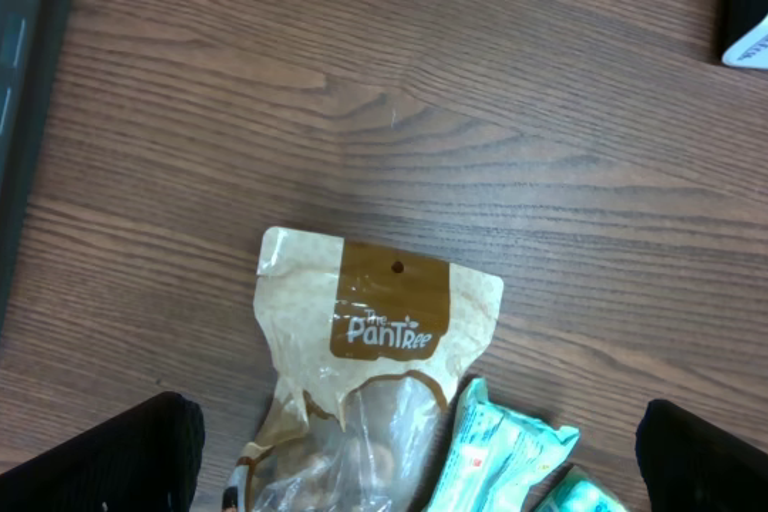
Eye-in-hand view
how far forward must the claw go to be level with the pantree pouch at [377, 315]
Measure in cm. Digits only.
14.3

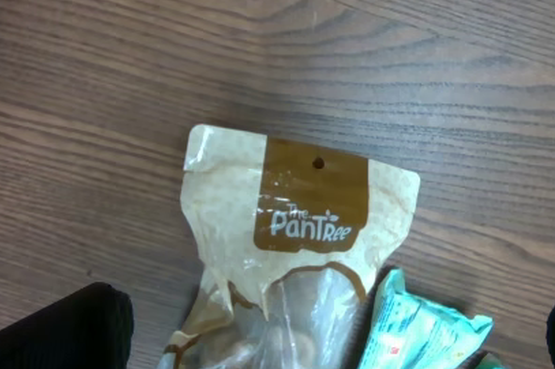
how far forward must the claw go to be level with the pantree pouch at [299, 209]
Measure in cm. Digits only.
14.3

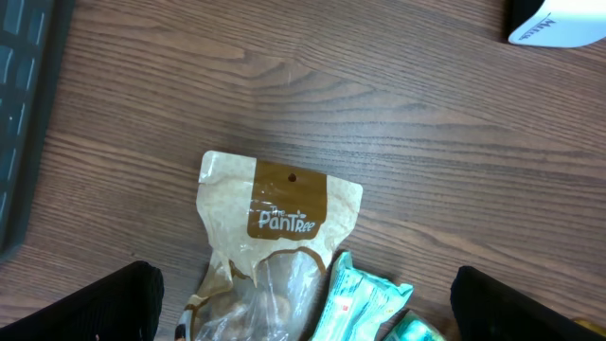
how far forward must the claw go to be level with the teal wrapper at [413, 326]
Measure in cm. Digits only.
12.7

